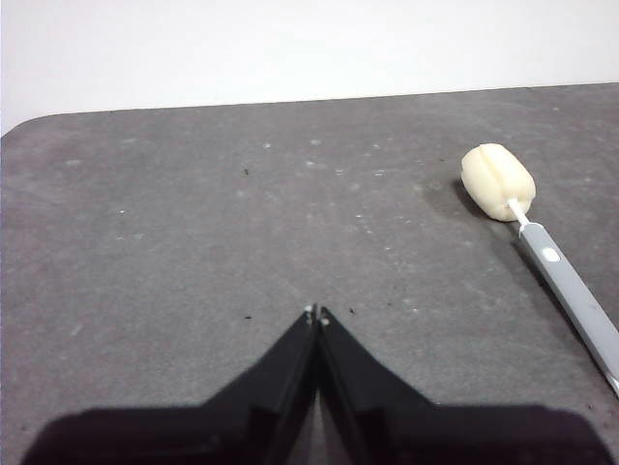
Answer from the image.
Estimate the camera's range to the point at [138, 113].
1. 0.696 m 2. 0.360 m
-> 1.
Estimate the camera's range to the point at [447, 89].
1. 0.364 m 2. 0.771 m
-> 2.
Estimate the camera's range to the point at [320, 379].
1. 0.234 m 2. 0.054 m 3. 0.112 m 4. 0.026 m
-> 3.
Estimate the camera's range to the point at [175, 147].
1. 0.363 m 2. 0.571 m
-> 2.
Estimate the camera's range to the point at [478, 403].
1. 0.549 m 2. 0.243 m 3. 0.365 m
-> 2.
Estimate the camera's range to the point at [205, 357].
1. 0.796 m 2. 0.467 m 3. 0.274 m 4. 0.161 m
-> 3.
